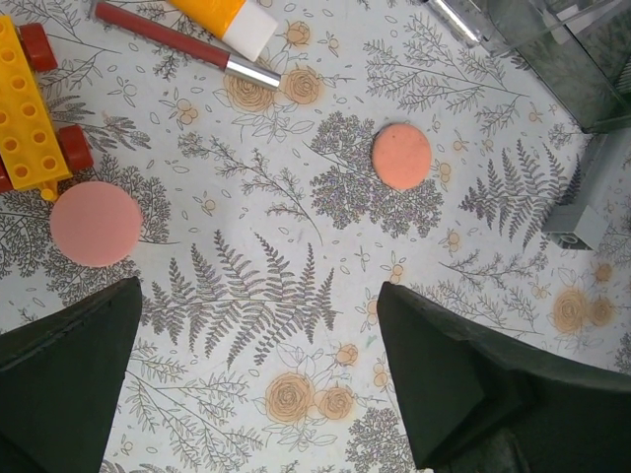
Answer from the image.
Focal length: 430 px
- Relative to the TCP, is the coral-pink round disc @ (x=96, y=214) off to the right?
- No.
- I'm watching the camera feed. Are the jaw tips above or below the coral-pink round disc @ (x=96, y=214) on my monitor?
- Below.
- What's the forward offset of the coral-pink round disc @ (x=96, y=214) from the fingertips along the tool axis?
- Around 4 inches.
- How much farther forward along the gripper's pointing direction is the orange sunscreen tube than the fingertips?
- Around 8 inches.
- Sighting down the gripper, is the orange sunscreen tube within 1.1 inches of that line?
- Yes.
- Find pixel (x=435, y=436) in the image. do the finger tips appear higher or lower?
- Higher.
